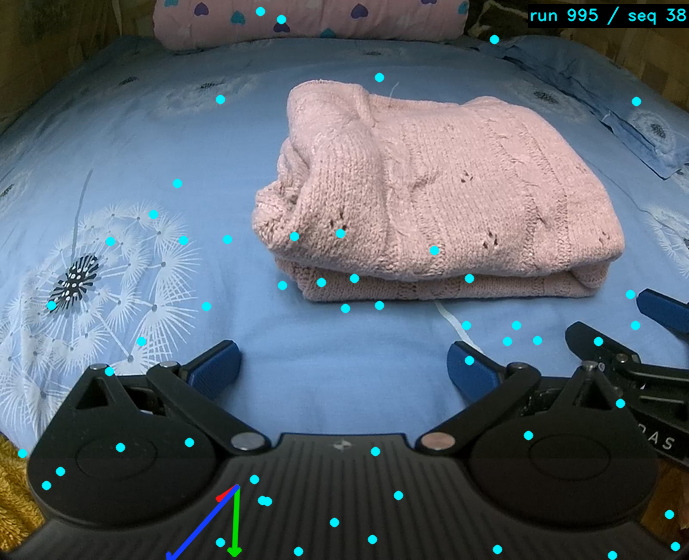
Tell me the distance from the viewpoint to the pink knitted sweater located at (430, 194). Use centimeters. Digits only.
15.7
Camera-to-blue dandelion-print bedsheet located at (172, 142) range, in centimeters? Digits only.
30.7
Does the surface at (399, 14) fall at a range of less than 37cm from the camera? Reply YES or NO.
NO
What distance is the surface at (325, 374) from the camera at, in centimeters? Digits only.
14.1
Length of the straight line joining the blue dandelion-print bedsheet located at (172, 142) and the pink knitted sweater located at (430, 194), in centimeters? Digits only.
30.2
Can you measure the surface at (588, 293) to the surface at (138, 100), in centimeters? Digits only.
66.5
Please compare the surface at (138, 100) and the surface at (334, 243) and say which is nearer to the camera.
surface at (334, 243)
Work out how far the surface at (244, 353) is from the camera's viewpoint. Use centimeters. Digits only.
14.8
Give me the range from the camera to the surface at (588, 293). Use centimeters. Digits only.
16.2
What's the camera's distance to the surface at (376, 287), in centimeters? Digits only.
15.4
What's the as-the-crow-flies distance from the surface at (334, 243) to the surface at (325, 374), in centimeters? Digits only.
6.1
